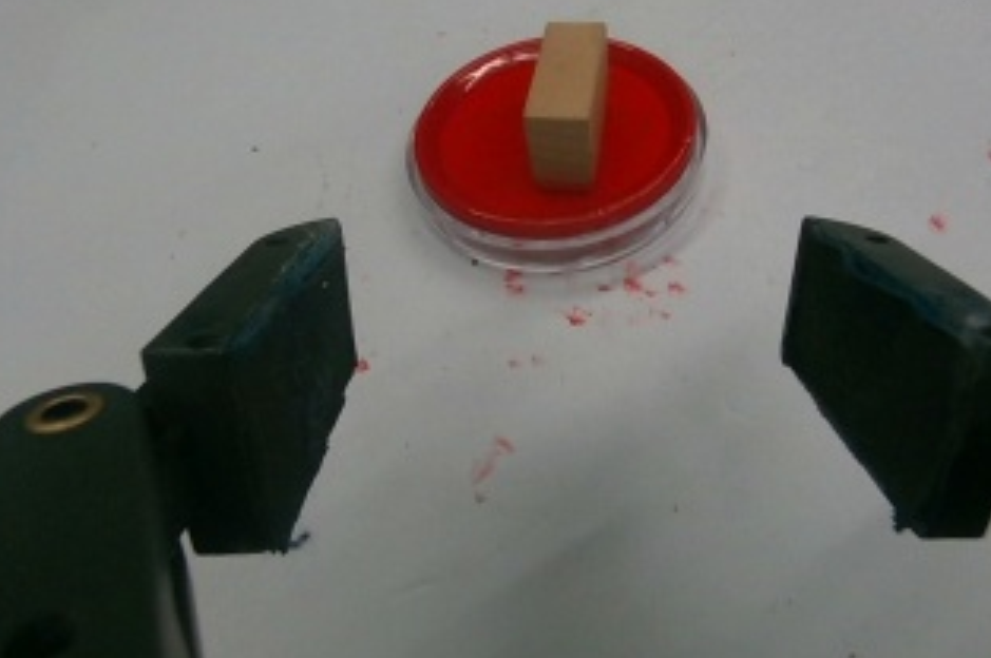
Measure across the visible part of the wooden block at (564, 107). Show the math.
Real size ~ 4.1 cm
Opposite edges: (555, 188), (574, 22)
Size in the image = sqrt((574 - 555)**2 + (188 - 22)**2) = 167 px
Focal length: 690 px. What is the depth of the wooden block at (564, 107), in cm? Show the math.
Distance = focal length * real size / size in the image = 690 * 4.1 / 167 = 16.9 cm
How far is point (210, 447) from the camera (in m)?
0.074
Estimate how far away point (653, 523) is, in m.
0.135
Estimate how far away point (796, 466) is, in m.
0.138
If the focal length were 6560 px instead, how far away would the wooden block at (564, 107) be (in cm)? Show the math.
Distance = focal length * real size / size in the image = 6560 * 4.1 / 167 = 161.1 cm
